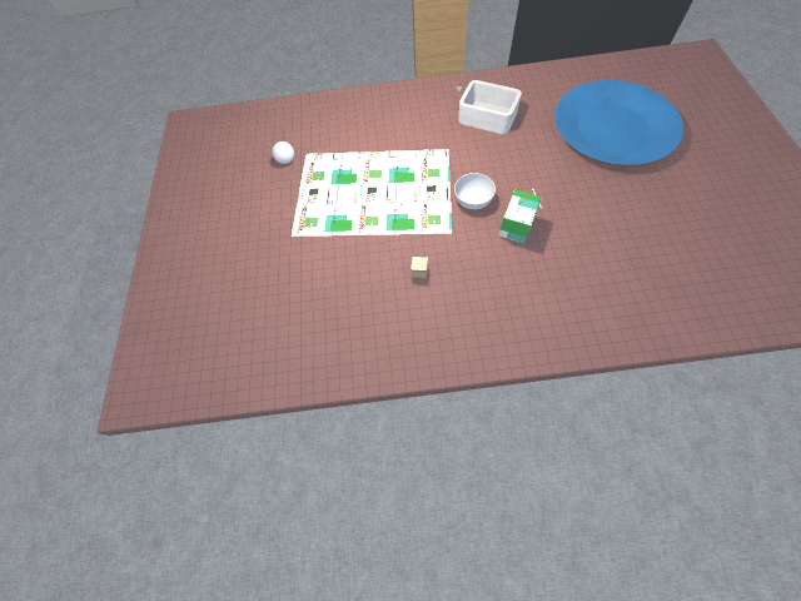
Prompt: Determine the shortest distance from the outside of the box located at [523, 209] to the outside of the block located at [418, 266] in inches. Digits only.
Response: 5

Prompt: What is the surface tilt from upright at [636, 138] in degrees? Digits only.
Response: 90

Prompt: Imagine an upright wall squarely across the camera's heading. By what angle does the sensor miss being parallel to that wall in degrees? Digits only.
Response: 63

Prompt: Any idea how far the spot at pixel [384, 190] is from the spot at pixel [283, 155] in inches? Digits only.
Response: 9

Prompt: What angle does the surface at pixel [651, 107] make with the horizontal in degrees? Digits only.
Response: 23

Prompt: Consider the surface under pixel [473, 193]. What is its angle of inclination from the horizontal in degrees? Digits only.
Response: 2

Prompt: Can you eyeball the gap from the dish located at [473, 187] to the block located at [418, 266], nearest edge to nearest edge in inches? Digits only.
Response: 5

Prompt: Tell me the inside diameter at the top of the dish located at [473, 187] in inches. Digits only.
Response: 3

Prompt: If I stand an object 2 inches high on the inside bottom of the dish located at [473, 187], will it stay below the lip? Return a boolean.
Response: False

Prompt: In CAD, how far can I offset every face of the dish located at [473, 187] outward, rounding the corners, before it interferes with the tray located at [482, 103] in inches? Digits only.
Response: 6

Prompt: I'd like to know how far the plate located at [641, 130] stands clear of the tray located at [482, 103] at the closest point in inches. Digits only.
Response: 3

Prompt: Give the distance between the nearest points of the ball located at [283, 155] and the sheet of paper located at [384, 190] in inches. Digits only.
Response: 1

